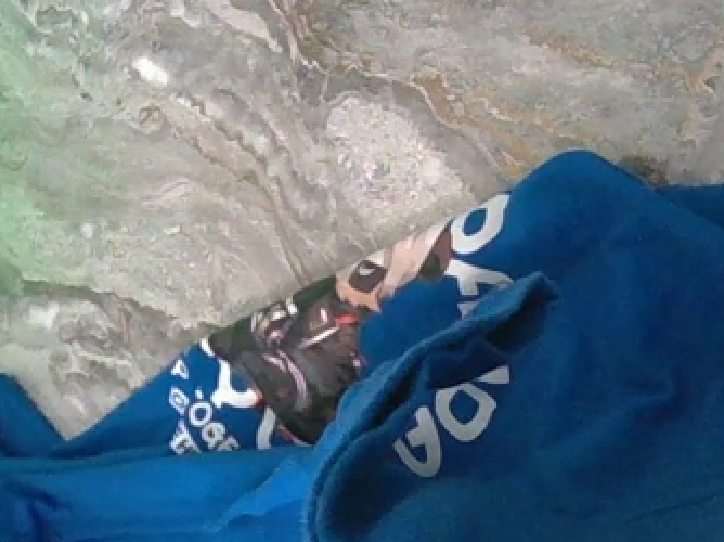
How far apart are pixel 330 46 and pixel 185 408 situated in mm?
218

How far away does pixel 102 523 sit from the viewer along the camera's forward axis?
19.98 inches

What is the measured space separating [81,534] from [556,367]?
1.193ft

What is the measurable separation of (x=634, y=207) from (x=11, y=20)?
0.455m

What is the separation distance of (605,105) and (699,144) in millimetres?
39

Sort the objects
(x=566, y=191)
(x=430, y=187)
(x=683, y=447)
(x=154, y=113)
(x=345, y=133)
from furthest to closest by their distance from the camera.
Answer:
(x=154, y=113) > (x=345, y=133) > (x=430, y=187) > (x=566, y=191) > (x=683, y=447)

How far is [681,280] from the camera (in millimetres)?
262

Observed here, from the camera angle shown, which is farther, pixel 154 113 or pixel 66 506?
pixel 66 506

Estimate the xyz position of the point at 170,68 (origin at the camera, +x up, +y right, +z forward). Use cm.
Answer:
(11.1, -10.4, 47.0)

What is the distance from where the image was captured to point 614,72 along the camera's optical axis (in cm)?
31.0

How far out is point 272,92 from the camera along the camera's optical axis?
1.387ft

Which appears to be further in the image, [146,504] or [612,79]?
[146,504]

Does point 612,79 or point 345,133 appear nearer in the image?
point 612,79

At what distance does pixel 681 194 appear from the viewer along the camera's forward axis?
0.271 metres

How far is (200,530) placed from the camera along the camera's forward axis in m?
0.458

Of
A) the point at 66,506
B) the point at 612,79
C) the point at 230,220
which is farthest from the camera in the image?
the point at 66,506

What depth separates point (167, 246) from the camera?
1.593ft

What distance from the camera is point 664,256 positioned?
26.5cm

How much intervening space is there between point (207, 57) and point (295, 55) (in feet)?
0.212

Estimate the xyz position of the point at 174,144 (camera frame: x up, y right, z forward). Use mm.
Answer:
(70, -102, 473)

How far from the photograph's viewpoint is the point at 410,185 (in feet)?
1.227

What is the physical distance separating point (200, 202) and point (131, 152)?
66 millimetres

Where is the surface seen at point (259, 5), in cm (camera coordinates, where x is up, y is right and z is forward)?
(13.1, -5.0, 42.4)
